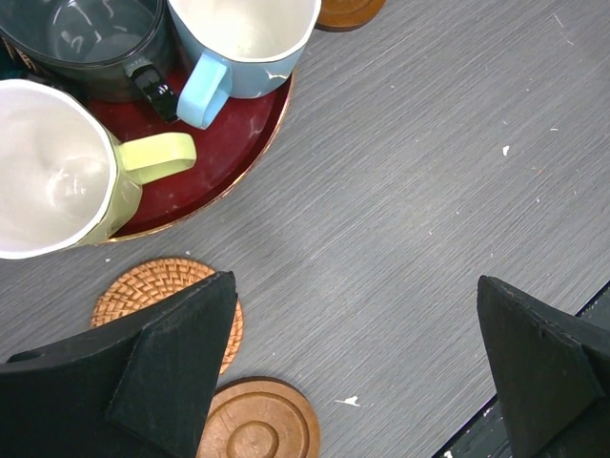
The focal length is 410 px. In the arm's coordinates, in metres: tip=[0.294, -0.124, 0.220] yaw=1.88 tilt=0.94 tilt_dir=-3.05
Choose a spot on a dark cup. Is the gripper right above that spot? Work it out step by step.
Dark cup: at (91, 38)
Going straight down, the gripper lands at: (287, 260)
Offset right in the image ≈ -0.143 m
Offset up in the image ≈ 0.159 m
Image right, in the arm's axes = (cos(yaw), sin(yaw)) = (cos(1.88), sin(1.88)) = (-0.304, 0.953)
Image up, in the arm's axes = (-sin(yaw), cos(yaw)) = (-0.953, -0.304)
Move = offset right * image right + offset up * image up = -0.143 * (-0.304, 0.953) + 0.159 * (-0.953, -0.304) = (-0.108, -0.185) m
Target = tip + move = (0.294, -0.124) + (-0.108, -0.185) = (0.186, -0.309) m
Length of the move = sqrt((-0.108)^2 + (-0.185)^2) = 0.214 m
Lined up (within 0.02 m)? 0.214 >= 0.02, so no
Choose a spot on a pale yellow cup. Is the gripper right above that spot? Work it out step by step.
Pale yellow cup: at (34, 167)
Going straight down, the gripper lands at: (287, 260)
Offset right in the image ≈ -0.167 m
Offset up in the image ≈ 0.062 m
Image right, in the arm's axes = (cos(yaw), sin(yaw)) = (cos(1.88), sin(1.88)) = (-0.304, 0.953)
Image up, in the arm's axes = (-sin(yaw), cos(yaw)) = (-0.953, -0.304)
Move = offset right * image right + offset up * image up = -0.167 * (-0.304, 0.953) + 0.062 * (-0.953, -0.304) = (-0.008, -0.178) m
Target = tip + move = (0.294, -0.124) + (-0.008, -0.178) = (0.286, -0.302) m
Length of the move = sqrt((-0.008)^2 + (-0.178)^2) = 0.178 m
Lined up (within 0.02 m)? 0.178 >= 0.02, so no
